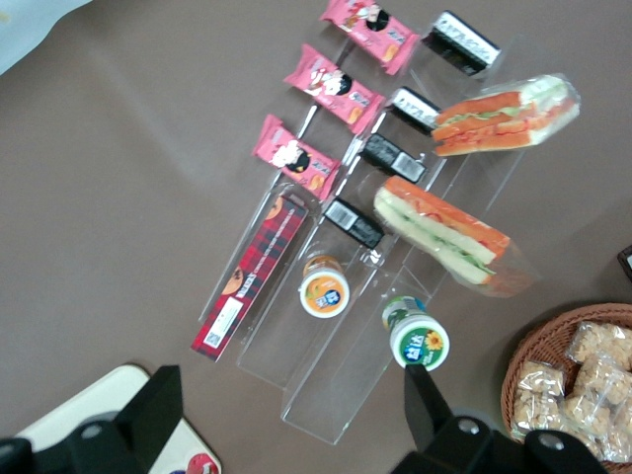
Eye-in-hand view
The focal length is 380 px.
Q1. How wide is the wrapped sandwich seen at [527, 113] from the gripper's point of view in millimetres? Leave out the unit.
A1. 55

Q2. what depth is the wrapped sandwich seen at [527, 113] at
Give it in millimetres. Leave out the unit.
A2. 308

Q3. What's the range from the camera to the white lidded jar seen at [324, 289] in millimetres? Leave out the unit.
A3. 421

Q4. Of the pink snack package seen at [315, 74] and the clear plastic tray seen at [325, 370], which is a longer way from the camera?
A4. clear plastic tray

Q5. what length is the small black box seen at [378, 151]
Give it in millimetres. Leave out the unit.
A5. 71

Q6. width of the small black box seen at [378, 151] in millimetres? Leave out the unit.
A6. 28

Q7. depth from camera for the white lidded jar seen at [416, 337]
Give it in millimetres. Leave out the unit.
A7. 367

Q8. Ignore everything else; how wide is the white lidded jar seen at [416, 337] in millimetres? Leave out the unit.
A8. 52

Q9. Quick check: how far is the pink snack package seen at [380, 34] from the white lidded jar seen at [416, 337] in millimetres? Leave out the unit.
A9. 364

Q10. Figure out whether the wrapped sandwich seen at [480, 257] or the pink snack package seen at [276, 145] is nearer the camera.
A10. wrapped sandwich

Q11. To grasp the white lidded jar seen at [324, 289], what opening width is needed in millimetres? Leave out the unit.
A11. 53

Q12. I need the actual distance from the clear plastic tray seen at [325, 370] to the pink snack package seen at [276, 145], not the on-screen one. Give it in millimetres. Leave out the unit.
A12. 351

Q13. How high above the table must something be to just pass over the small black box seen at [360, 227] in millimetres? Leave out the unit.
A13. 148

